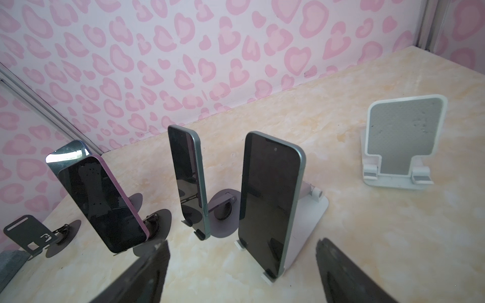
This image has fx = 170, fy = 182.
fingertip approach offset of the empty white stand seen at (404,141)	12.1 cm
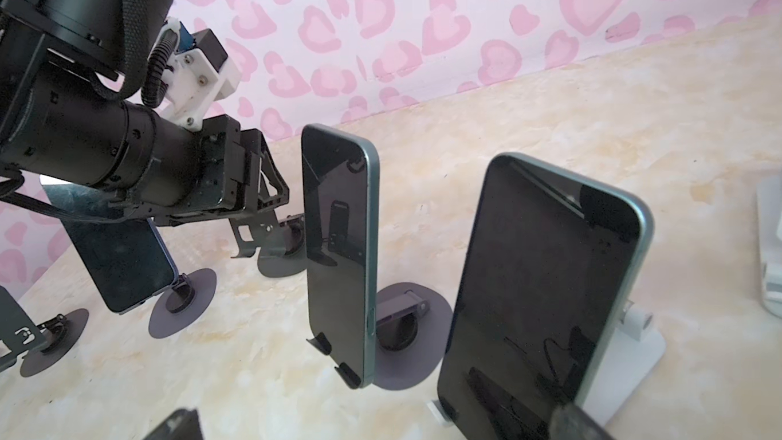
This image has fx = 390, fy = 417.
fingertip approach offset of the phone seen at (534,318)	6.7 cm
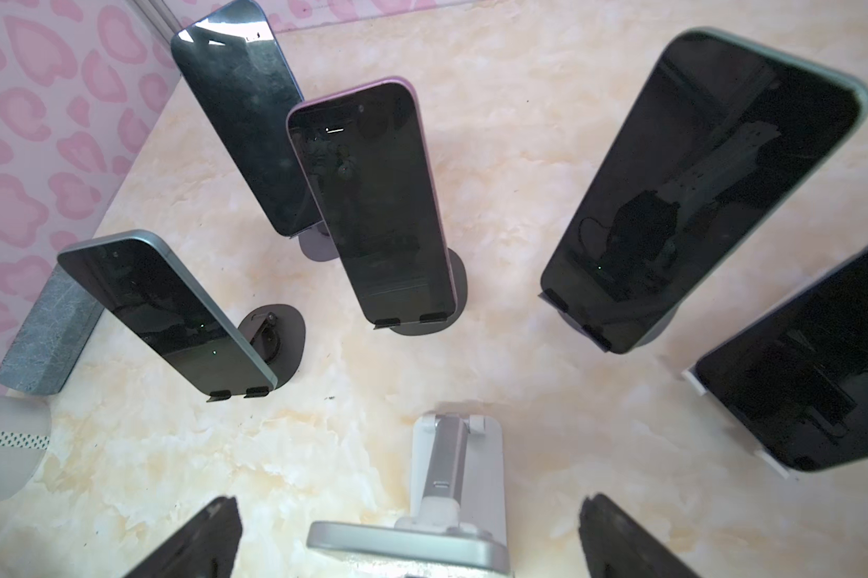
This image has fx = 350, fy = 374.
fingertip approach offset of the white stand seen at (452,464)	9.0 cm
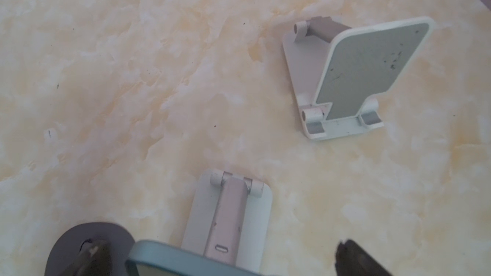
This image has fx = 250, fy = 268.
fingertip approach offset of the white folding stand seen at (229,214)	6.5 cm
